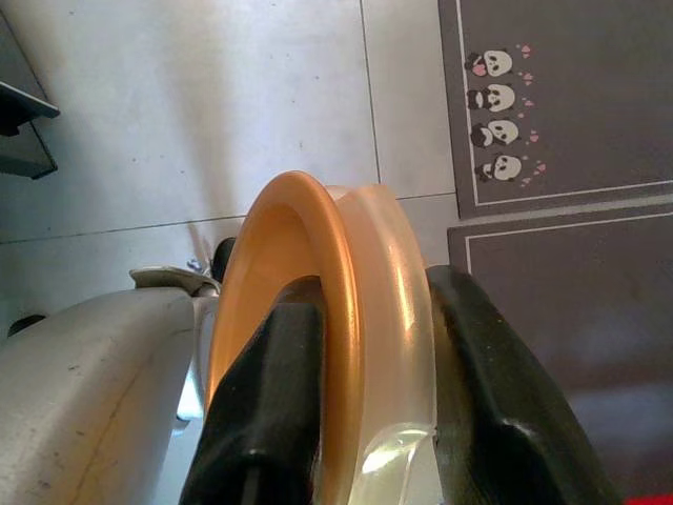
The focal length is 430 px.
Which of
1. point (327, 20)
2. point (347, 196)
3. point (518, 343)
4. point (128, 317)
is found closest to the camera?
point (518, 343)

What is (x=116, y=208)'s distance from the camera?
0.601m

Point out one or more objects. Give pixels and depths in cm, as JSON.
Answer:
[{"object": "floor", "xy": [211, 104], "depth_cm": 59.5}]

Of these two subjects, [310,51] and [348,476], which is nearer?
[348,476]

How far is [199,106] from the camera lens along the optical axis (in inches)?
23.38

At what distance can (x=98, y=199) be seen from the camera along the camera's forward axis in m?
0.597

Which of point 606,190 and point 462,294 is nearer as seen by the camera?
point 462,294

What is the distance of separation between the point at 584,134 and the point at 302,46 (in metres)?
0.433

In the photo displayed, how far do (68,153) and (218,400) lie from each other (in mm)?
647

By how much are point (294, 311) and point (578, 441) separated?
4.7cm

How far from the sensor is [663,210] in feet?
2.108

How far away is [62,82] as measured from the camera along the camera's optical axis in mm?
572

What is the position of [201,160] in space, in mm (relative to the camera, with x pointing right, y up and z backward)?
(-191, 123, -603)

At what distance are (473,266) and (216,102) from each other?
1.466ft

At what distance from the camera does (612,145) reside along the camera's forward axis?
24.74 inches

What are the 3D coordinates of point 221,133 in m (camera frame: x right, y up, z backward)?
(-0.162, 0.162, -0.600)

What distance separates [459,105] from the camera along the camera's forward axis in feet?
2.042

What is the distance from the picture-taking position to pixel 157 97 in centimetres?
58.7
